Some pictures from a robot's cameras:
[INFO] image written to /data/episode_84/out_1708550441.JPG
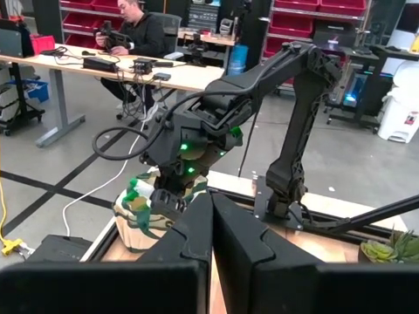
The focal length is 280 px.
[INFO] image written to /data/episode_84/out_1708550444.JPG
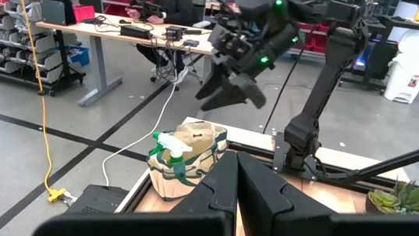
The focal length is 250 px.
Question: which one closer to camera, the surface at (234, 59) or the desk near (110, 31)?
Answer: the surface at (234, 59)

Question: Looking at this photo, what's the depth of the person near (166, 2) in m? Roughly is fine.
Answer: about 2.6 m

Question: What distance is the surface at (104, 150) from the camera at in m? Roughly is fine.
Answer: about 2.1 m

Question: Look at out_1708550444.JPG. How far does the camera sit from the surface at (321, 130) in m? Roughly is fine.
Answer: about 2.6 m

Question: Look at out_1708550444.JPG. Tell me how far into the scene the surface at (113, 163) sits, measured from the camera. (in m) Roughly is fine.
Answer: about 2.0 m

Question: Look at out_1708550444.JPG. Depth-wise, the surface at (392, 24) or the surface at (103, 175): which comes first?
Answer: the surface at (103, 175)

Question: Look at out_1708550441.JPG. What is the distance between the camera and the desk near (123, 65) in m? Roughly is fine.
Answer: about 2.1 m

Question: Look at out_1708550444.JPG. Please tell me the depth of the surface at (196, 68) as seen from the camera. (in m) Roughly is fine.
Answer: about 3.4 m

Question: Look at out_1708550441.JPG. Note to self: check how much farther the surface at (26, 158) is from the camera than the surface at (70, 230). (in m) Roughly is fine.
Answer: about 0.6 m

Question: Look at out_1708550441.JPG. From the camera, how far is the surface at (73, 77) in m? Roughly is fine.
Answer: about 4.3 m

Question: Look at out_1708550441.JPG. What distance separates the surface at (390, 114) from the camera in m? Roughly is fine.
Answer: about 3.6 m

